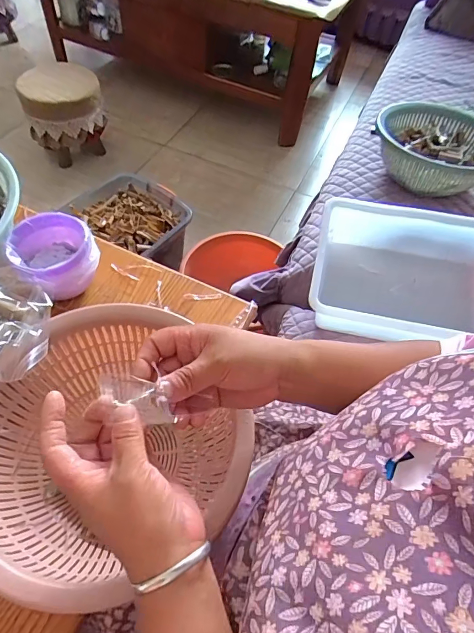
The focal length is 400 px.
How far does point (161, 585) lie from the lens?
0.250 meters

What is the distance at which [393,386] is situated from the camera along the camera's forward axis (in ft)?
0.986

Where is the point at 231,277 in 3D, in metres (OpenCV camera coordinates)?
(-0.019, -0.132, 1.351)

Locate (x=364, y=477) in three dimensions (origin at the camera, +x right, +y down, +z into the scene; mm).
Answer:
(79, 100, 249)

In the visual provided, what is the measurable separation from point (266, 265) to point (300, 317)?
0.561m

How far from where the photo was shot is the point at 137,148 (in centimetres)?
167.2

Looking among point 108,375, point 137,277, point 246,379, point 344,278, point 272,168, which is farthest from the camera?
point 272,168

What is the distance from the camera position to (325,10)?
4.284 ft

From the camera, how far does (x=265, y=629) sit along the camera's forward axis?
218 mm

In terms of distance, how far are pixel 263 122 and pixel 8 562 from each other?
1.760 m

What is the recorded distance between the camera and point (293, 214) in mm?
1496

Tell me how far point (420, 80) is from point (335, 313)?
3.077 feet

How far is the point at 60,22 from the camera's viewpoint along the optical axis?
178.1cm

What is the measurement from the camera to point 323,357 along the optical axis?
36.1 centimetres

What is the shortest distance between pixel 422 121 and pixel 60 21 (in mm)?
1711

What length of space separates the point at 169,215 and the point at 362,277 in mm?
613

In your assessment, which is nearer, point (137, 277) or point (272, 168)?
point (137, 277)

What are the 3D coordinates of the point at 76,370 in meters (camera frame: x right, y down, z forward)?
(-0.197, 0.067, 0.494)

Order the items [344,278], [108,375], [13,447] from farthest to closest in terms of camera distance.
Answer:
1. [344,278]
2. [108,375]
3. [13,447]

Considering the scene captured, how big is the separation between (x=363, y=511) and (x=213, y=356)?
15.4 cm

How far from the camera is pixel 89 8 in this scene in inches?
68.80

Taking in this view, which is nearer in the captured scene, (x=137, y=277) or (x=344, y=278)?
(x=137, y=277)

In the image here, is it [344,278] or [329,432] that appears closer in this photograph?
[329,432]
